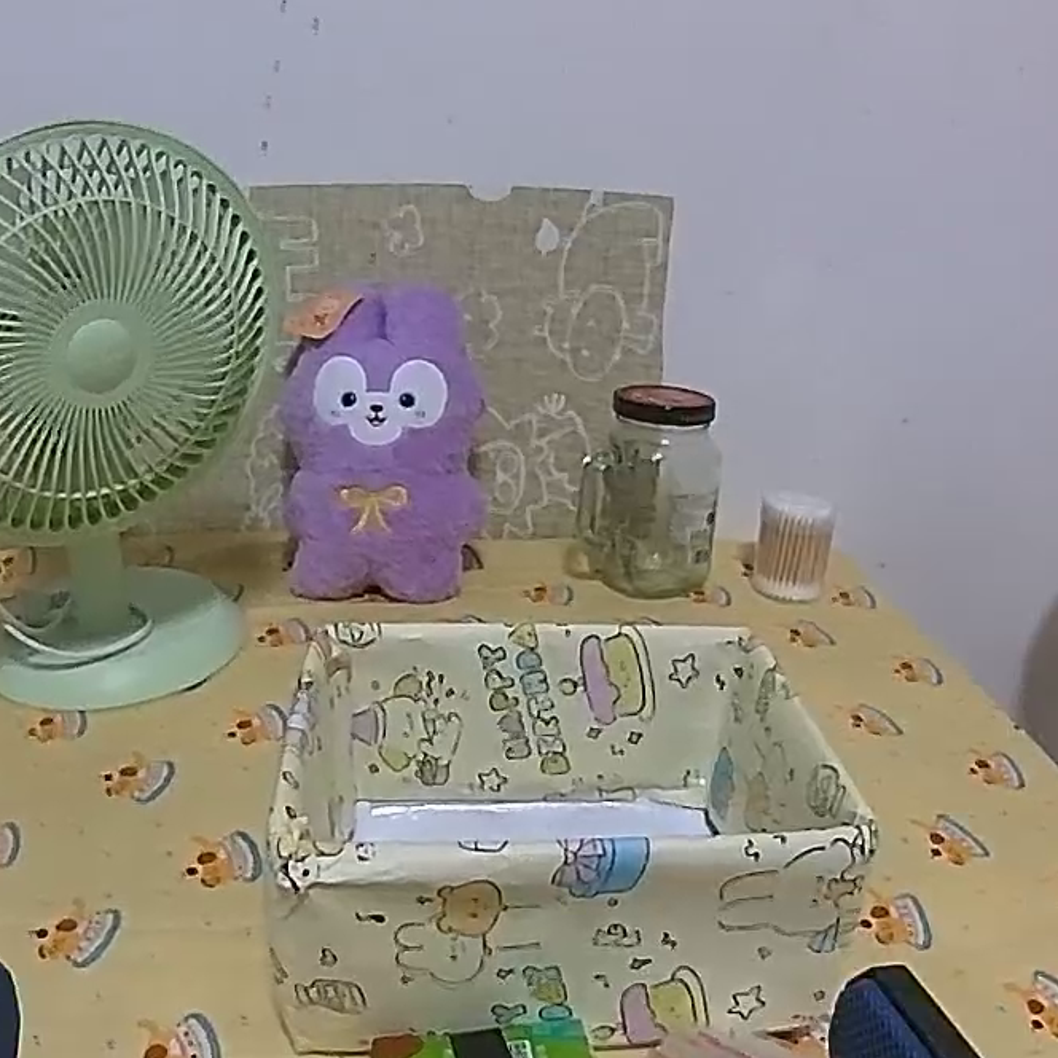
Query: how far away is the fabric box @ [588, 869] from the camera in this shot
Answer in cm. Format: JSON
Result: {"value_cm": 28.6}
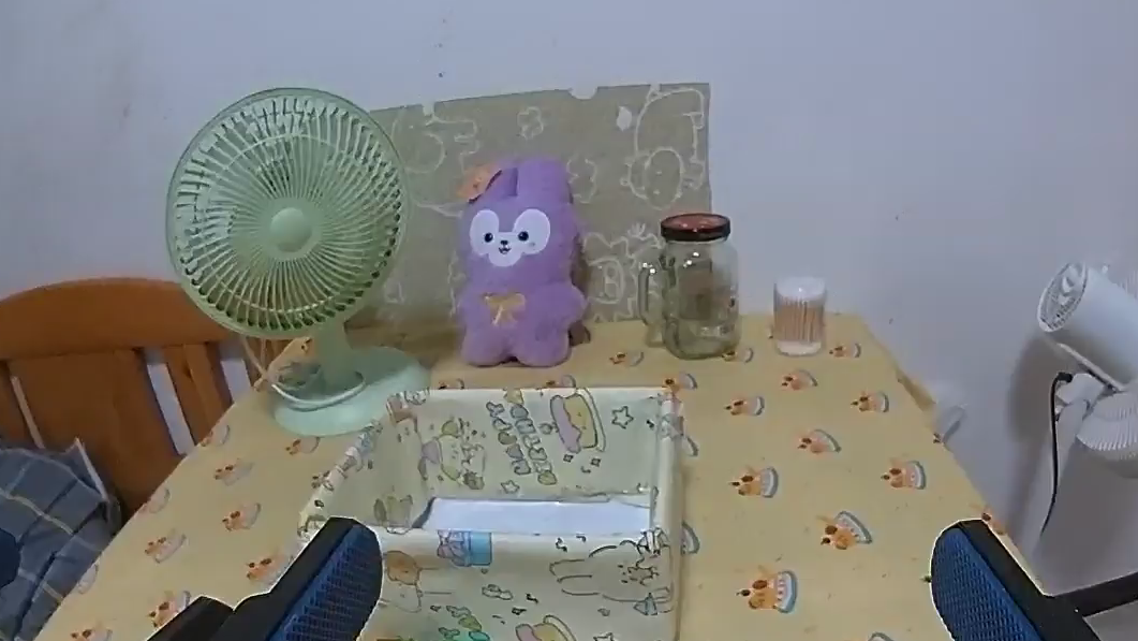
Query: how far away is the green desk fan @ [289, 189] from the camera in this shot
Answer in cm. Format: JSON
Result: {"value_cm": 45.8}
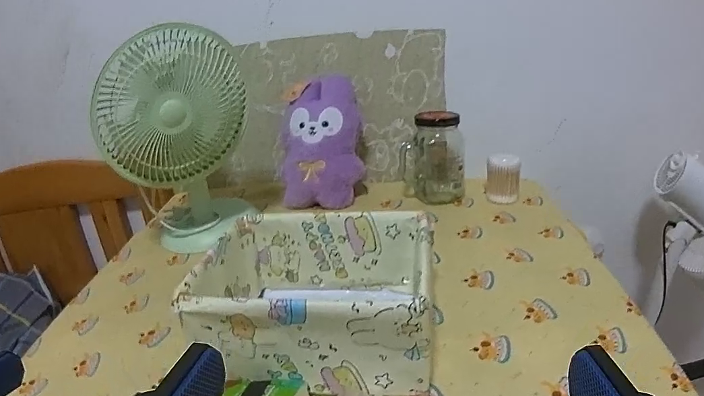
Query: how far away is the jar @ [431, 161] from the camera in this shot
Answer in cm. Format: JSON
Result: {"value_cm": 64.3}
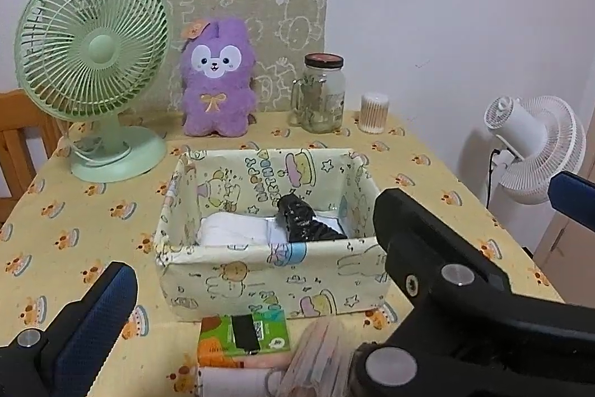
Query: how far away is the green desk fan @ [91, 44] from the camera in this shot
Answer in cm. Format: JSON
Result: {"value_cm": 34.5}
